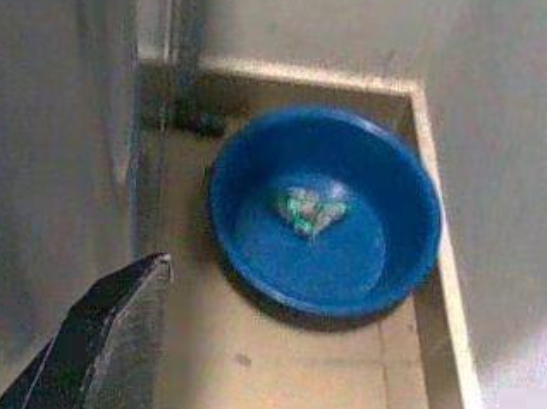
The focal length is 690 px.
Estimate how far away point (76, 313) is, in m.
0.089
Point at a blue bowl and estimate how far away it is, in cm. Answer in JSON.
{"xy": [365, 263], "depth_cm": 84.6}
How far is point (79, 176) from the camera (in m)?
0.200
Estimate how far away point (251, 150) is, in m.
0.826
